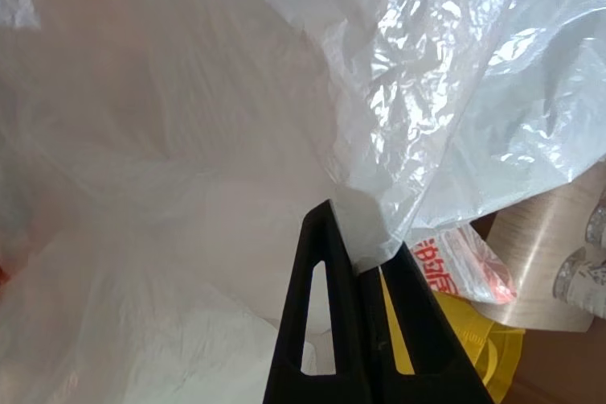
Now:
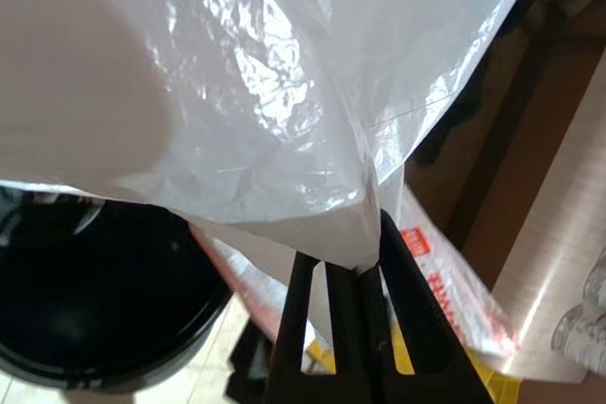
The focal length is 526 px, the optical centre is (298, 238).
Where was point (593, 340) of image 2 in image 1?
[597, 283]
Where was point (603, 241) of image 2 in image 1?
[605, 178]
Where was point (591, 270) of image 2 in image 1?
[593, 211]
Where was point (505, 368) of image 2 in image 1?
[505, 318]
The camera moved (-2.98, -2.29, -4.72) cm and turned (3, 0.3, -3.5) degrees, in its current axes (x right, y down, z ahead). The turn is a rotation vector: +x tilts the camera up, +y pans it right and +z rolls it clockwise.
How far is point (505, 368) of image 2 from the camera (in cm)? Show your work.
Match in image 1: (505, 318)
Lens distortion: small
Without the rotation = (505, 318) rotated by (-3, -0.3, 3.5) degrees = (498, 359)
Parallax in y = 359 - 368 = -9 px, too small to triangulate
Depth: about 69.6 cm
